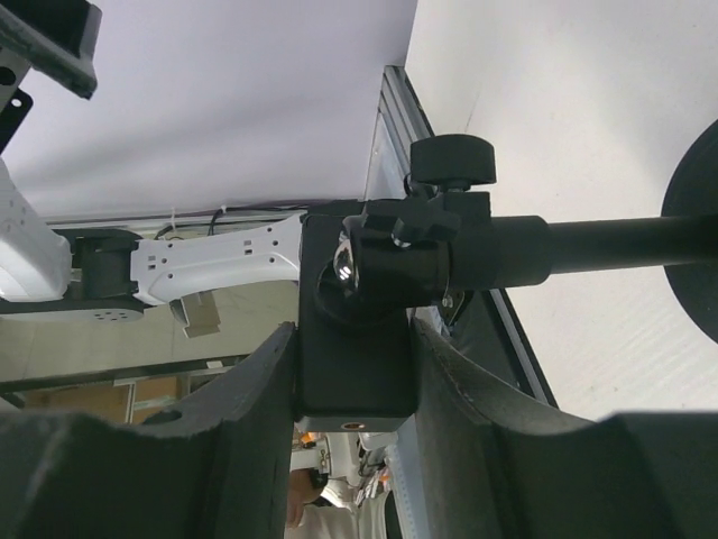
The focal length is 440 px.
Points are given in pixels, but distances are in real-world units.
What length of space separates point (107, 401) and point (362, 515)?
1978 mm

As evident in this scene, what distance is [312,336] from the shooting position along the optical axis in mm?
134

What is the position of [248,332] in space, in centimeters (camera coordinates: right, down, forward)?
(-70.2, 36.0, 274.7)

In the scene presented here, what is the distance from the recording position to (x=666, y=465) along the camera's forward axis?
0.102 ft

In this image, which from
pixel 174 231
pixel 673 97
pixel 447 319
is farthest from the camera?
pixel 174 231

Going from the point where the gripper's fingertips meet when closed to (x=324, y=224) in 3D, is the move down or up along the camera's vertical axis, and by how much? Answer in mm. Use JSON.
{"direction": "up", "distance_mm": 35}

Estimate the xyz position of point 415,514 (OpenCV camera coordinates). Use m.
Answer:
(0.090, 0.390, 0.709)

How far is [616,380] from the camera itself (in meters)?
0.263

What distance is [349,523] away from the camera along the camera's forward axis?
3.980 ft

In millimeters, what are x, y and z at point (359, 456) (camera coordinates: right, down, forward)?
(-2, 451, 1088)

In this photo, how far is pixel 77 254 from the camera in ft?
1.513

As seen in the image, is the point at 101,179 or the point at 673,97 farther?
the point at 101,179

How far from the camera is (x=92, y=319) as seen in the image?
470 millimetres

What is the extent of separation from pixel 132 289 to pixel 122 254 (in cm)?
4.1

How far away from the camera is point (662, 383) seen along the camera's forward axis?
23.1 cm

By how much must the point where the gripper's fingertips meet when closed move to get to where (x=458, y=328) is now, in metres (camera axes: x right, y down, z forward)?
(0.108, 0.040, 0.329)

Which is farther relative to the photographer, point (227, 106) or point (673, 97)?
point (227, 106)

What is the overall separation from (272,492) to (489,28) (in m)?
0.401

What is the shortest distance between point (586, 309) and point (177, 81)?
58.8cm

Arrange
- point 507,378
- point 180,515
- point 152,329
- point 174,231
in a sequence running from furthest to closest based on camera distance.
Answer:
point 152,329
point 174,231
point 507,378
point 180,515

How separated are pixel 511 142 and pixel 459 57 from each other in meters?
0.133

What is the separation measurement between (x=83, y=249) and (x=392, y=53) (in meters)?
0.484

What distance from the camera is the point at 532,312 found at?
0.344m

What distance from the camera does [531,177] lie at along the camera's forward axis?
0.330 m

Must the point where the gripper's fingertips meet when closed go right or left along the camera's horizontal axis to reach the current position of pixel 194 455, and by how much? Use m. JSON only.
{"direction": "left", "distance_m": 0.018}

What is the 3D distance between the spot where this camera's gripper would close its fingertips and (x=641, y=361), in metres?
0.187

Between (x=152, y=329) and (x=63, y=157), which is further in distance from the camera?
(x=152, y=329)
